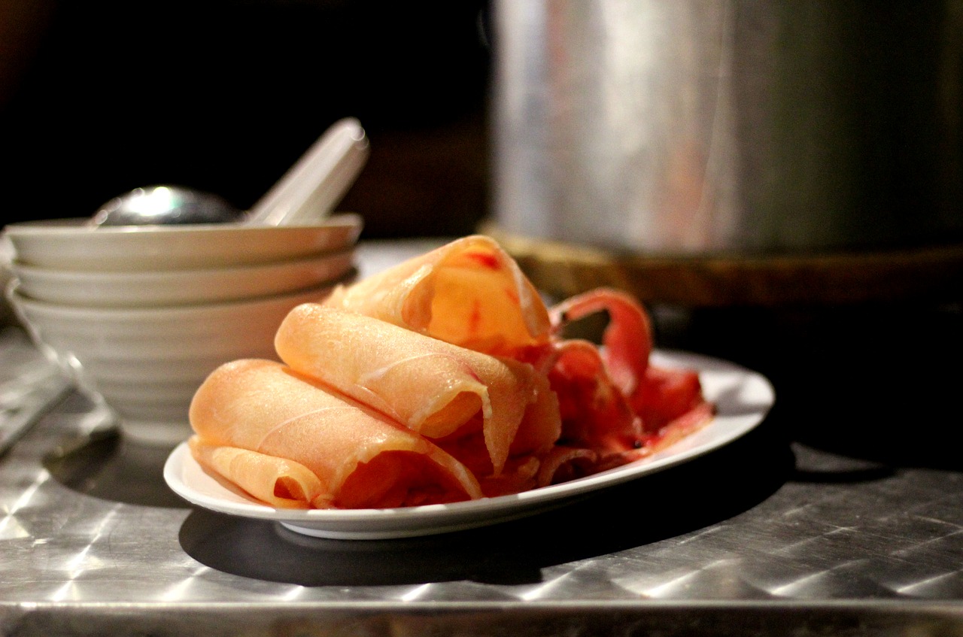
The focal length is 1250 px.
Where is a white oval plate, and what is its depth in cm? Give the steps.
Position in the image: (419, 520)
Endpoints: (183, 496), (770, 405)
Span in pixels = sqrt((770 - 183)^2 + (496 - 405)^2) = 594 px
Actual span: about 19.4 cm
Distance from the camera = focal length * actual span / span in pixels = 1250 * 19.4 / 594 = 40.8 cm
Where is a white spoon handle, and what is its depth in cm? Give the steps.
Position in the image: (315, 178)
Endpoints: (261, 224), (364, 131)
Span in pixels = sqrt((364 - 261)^2 + (224 - 131)^2) = 139 px
Actual span: about 6.5 cm
Distance from the camera = focal length * actual span / span in pixels = 1250 * 6.5 / 139 = 58.5 cm
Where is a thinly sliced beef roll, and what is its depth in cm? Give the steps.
Position in the image: (314, 440)
Endpoints: (192, 405), (481, 495)
Span in pixels = sqrt((481 - 192)^2 + (495 - 405)^2) = 303 px
Actual span: about 9.8 cm
Distance from the camera = focal length * actual span / span in pixels = 1250 * 9.8 / 303 = 40.4 cm
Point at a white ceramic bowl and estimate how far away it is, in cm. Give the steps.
Position in the image: (180, 281)
Endpoints: (18, 292), (350, 267)
Span in pixels = sqrt((350 - 18)^2 + (292 - 267)^2) = 333 px
Actual span: about 13.1 cm
Distance from the camera = focal length * actual span / span in pixels = 1250 * 13.1 / 333 = 49.2 cm
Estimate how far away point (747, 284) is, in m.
0.607
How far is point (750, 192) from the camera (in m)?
0.611
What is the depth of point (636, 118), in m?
0.623
